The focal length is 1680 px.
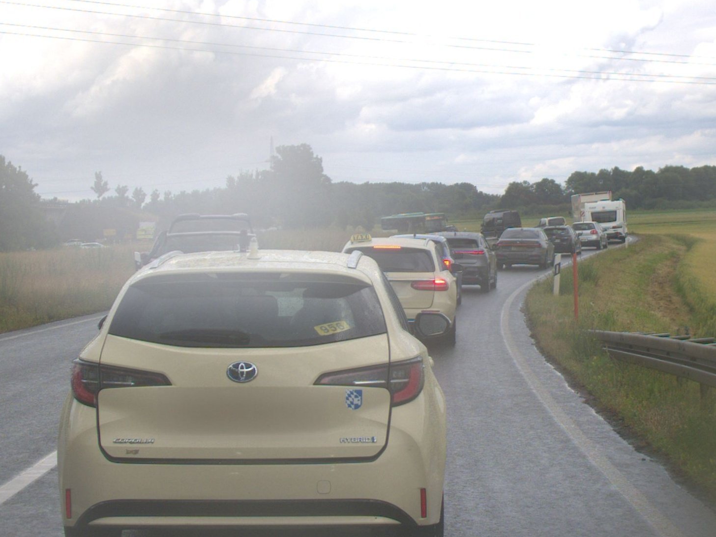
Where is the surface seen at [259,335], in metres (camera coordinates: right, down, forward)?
(-0.44, 0.29, 7.47)

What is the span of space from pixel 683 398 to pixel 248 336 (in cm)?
738

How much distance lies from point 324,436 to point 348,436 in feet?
0.34

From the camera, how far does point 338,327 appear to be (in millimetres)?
7712

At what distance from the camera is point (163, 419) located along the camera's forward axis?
6853 mm

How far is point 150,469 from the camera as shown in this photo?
6.84m

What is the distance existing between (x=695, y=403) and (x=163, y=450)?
865 cm

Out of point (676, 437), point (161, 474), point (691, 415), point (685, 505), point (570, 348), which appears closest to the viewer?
point (161, 474)

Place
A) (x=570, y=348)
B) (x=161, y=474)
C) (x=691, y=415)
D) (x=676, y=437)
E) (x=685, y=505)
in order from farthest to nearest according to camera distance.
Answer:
1. (x=570, y=348)
2. (x=691, y=415)
3. (x=676, y=437)
4. (x=685, y=505)
5. (x=161, y=474)

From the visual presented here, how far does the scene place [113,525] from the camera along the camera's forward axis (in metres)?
6.99

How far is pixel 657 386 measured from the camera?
1558 centimetres

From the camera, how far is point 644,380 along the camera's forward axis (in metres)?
16.0

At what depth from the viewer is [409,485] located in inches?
271

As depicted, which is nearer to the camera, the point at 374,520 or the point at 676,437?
the point at 374,520

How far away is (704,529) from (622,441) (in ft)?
12.4

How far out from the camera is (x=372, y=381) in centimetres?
690

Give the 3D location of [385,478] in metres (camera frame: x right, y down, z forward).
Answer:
(0.11, 0.85, 6.83)

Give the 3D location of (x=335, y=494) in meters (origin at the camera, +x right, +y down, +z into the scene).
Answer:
(-0.09, 0.91, 6.79)

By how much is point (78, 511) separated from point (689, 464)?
208 inches

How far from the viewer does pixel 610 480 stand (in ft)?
34.1

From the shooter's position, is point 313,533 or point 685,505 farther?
point 685,505

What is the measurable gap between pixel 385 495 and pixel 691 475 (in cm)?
433

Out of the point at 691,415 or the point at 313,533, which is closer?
the point at 313,533
